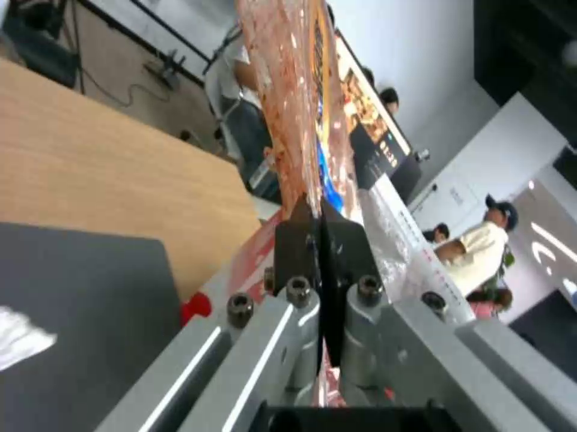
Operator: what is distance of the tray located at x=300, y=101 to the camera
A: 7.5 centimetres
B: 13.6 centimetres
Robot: B
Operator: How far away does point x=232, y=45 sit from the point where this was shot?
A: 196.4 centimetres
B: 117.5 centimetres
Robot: A
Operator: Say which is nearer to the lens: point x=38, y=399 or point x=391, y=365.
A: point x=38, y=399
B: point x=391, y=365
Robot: B
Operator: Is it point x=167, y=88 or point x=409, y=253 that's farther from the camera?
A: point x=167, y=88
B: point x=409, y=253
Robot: A
